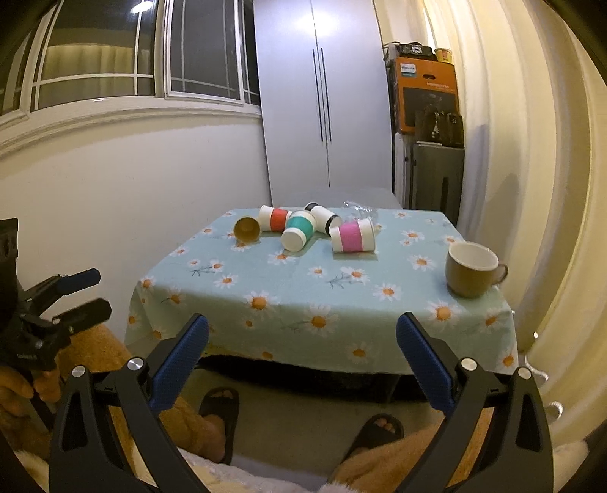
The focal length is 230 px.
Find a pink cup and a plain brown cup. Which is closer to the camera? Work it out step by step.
Pink cup: pixel (353, 236), depth ≈ 47.5 cm
Plain brown cup: pixel (247, 228), depth ≈ 59.5 cm
Comparison: 47.5 < 59.5
Closer to the camera: pink cup
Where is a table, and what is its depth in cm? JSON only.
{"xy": [323, 343], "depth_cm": 37.6}
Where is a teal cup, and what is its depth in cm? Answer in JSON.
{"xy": [298, 230], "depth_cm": 51.6}
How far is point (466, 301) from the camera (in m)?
0.32
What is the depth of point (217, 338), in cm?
45.5
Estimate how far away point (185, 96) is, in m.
0.85
